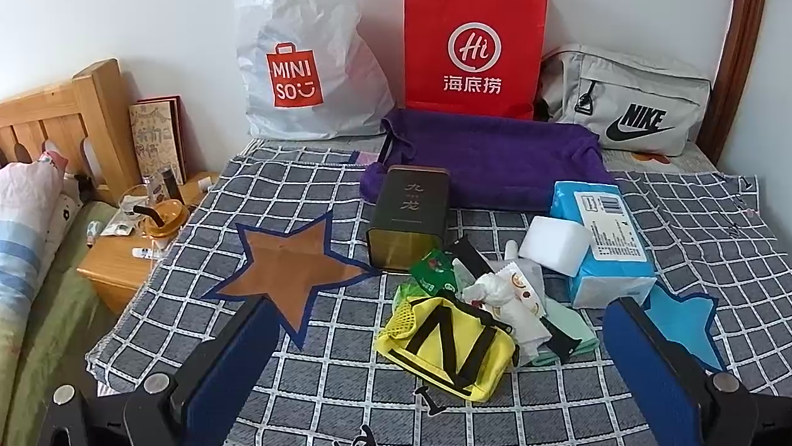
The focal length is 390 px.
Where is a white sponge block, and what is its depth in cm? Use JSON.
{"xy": [555, 241], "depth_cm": 37.5}
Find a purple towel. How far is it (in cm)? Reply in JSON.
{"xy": [509, 164], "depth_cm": 59.5}
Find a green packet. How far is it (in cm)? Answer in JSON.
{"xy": [432, 270], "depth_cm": 37.0}
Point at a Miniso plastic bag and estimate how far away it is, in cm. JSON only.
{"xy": [313, 79], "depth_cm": 53.6}
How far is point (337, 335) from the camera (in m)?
0.34
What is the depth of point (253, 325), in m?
0.09
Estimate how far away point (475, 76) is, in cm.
62.4
